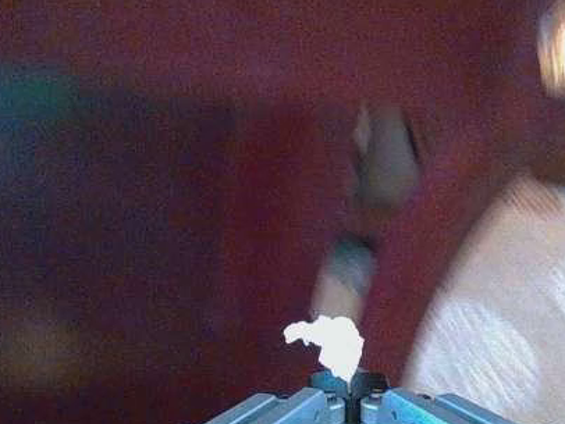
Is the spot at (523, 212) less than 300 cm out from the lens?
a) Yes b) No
a)
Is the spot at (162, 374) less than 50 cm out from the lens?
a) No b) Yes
a)
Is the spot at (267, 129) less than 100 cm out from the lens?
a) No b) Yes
b)
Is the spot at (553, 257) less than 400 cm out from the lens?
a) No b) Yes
b)
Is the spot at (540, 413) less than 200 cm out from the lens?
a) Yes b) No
a)
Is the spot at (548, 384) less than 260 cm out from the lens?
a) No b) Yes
b)
